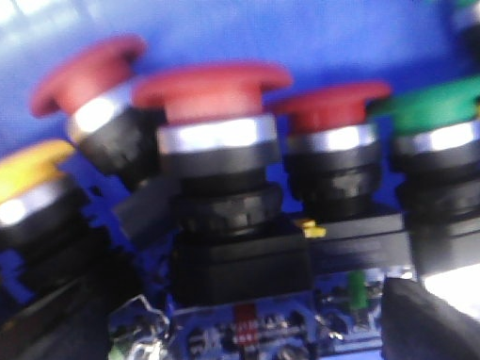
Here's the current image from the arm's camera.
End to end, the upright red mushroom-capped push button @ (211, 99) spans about 3.5 cm.
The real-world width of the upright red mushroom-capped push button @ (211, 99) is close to 1.1 cm.
